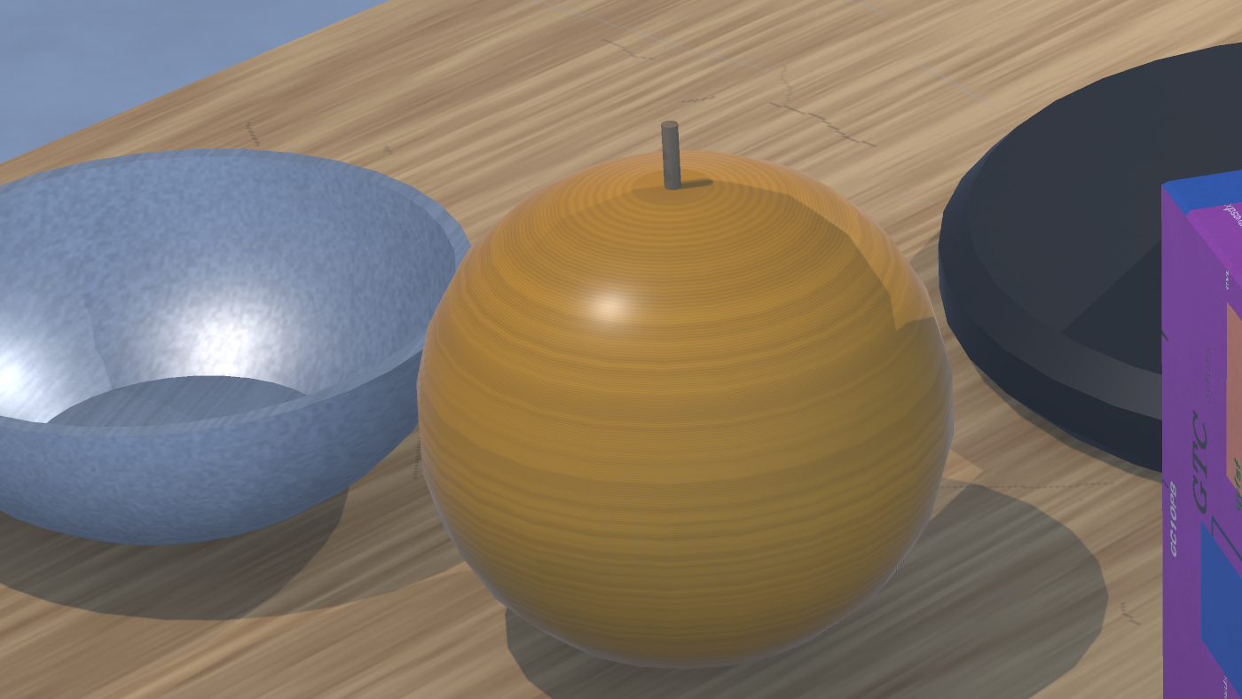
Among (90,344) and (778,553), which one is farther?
(90,344)

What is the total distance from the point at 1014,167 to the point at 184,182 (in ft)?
0.47

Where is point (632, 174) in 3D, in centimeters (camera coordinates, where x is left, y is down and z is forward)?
(-0.2, -2.6, 75.6)

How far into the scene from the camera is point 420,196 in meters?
0.84

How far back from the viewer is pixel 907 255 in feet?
2.92

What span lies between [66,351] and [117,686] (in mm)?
95

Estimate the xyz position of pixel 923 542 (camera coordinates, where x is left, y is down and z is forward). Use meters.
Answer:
(-0.048, 0.031, 0.803)

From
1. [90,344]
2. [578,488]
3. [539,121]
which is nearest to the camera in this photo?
[578,488]

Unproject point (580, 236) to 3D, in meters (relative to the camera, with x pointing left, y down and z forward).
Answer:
(0.006, -0.017, 0.743)

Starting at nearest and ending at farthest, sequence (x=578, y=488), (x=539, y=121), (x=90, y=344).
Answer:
(x=578, y=488)
(x=90, y=344)
(x=539, y=121)

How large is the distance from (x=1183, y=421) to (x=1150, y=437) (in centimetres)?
9.4

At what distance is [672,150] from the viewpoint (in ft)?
2.45

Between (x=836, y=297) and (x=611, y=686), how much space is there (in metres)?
0.07

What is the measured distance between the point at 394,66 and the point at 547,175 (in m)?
0.06

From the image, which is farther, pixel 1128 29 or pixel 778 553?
pixel 1128 29

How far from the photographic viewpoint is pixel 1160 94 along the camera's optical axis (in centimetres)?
90.2

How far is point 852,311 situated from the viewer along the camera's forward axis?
73.9cm

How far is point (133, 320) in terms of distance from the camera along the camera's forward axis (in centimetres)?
86.1

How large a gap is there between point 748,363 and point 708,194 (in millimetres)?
31

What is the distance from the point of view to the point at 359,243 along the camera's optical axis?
2.798 feet

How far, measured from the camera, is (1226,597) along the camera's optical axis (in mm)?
710

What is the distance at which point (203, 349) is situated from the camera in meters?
0.86

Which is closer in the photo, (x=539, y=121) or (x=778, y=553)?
(x=778, y=553)
